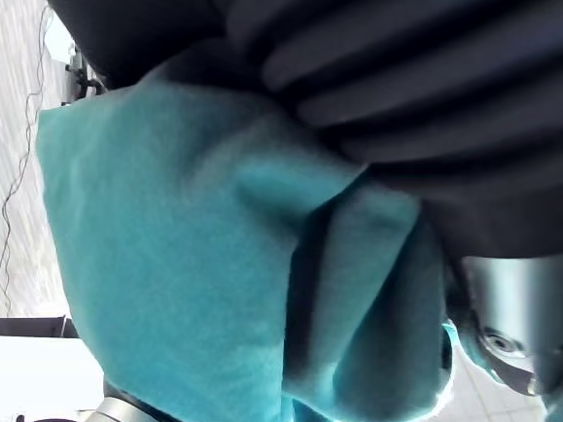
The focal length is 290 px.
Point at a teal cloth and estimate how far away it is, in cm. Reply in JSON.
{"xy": [255, 289], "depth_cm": 6.9}
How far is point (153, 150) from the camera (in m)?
0.065
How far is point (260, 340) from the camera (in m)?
0.071
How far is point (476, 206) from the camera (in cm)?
6.0
